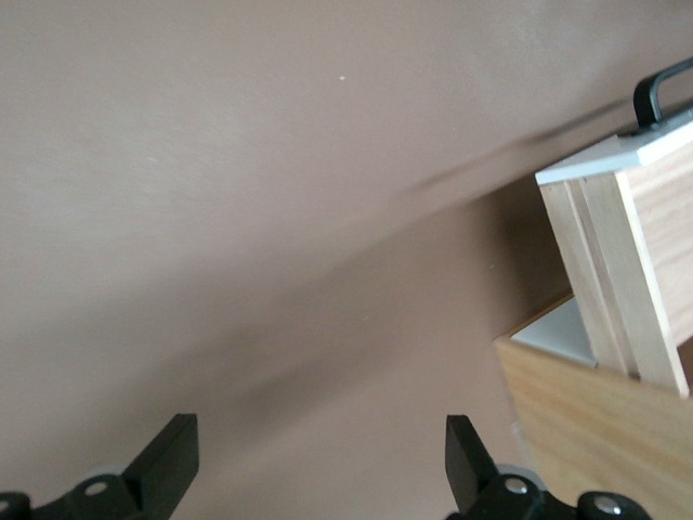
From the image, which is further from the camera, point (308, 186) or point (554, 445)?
point (554, 445)

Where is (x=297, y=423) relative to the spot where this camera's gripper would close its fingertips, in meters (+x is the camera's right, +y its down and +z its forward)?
(-0.037, 0.079, 0.210)

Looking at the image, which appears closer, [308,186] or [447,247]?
[308,186]

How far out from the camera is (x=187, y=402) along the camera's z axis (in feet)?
1.110

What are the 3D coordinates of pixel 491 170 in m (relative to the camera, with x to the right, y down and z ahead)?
(0.145, -0.097, 0.430)

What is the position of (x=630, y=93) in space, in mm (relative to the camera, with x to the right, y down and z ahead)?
(335, -204, 496)

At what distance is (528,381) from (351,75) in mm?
345

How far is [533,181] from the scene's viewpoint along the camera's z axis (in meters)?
0.453

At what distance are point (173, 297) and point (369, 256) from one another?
17.1 cm

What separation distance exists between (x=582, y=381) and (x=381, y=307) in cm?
18.6

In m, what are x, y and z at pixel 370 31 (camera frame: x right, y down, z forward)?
(0.019, -0.207, 0.371)

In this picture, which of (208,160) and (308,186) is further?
(308,186)

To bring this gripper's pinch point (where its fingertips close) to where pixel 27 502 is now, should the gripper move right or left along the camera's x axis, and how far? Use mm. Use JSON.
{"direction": "left", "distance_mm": 66}

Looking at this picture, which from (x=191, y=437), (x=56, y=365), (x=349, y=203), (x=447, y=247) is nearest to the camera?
(x=191, y=437)

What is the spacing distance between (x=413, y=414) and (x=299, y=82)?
0.327 meters

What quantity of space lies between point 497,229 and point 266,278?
245 mm

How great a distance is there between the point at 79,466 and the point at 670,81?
2.433ft

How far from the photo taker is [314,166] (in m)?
0.361

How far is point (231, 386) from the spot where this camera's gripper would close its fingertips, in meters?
0.210

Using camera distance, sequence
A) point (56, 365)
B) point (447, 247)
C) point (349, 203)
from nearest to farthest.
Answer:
1. point (56, 365)
2. point (349, 203)
3. point (447, 247)

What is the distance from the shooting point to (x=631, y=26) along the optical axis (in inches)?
19.18

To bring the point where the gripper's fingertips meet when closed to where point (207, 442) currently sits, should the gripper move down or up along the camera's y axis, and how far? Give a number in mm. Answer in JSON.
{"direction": "down", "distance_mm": 85}

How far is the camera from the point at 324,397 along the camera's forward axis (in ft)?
1.252

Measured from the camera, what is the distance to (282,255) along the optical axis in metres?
0.357

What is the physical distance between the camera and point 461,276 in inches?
16.80

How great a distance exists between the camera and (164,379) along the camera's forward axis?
13.01 inches

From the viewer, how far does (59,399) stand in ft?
1.000
